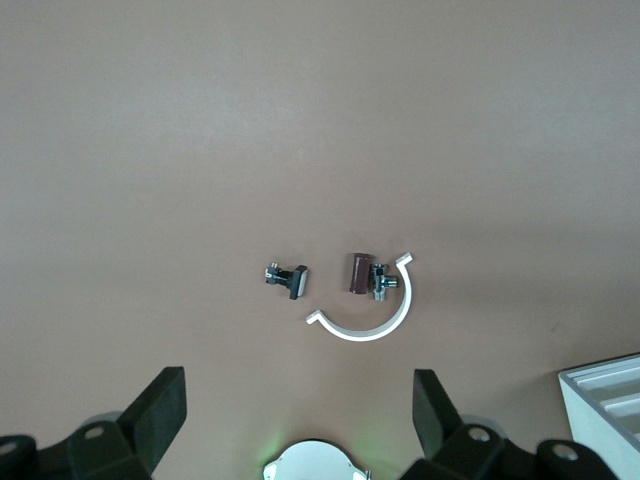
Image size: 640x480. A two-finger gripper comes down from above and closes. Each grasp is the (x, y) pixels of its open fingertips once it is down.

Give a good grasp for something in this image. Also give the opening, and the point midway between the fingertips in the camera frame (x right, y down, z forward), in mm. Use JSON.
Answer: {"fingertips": [[263, 279], [309, 280]], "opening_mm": 75, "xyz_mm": [-60, 58, 635]}

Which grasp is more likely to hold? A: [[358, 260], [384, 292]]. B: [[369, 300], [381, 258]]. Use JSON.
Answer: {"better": "B", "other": "too_narrow"}

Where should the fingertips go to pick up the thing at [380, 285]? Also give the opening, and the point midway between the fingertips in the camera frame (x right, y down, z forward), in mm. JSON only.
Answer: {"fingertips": [[364, 296], [381, 256]], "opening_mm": 73, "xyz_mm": [80, 52, 624]}

